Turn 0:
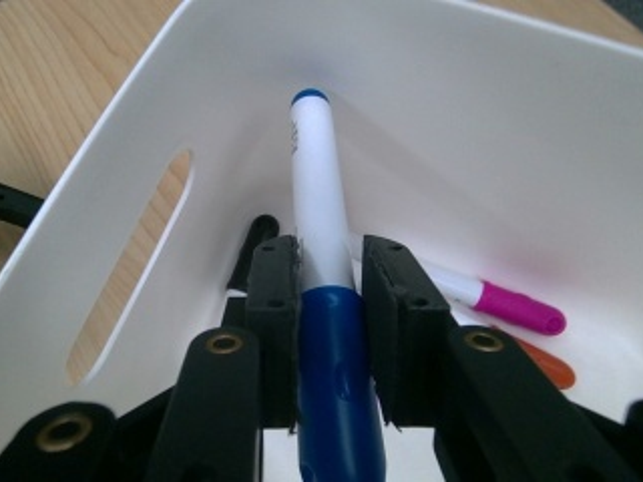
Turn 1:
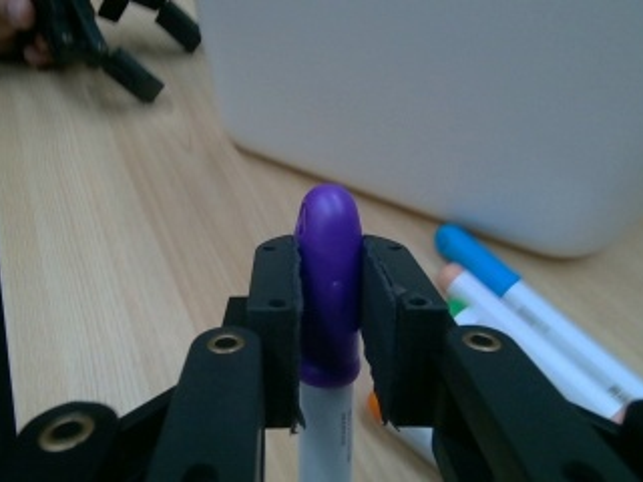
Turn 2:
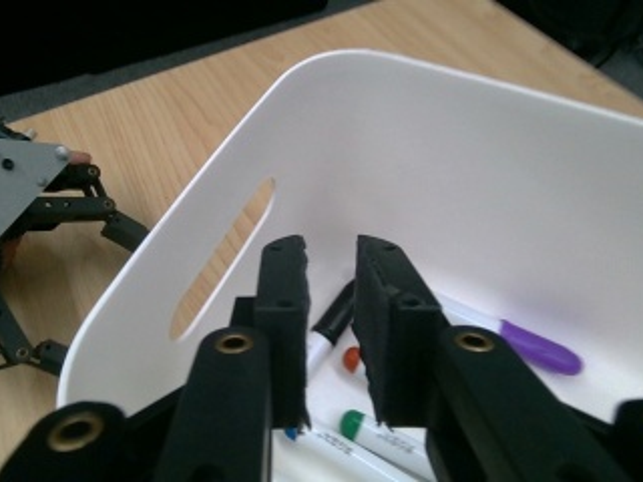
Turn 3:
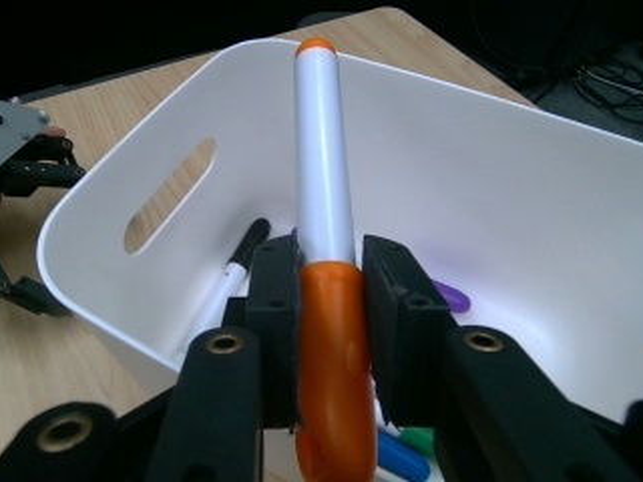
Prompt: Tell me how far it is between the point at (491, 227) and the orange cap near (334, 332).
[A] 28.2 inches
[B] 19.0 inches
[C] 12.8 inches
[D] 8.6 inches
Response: D

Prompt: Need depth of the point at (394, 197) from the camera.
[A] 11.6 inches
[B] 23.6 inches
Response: A

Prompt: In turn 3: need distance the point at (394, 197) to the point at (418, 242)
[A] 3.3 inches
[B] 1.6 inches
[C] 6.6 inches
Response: B

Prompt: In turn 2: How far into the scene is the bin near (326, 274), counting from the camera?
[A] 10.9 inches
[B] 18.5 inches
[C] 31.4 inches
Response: A

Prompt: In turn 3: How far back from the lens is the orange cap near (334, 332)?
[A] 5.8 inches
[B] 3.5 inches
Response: B

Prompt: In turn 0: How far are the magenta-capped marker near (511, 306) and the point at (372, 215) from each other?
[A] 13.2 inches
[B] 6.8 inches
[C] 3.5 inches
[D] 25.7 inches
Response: C

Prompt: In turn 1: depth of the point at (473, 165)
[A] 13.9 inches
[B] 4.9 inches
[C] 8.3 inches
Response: C

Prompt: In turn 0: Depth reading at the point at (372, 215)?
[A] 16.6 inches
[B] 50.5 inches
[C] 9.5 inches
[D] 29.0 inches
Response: C

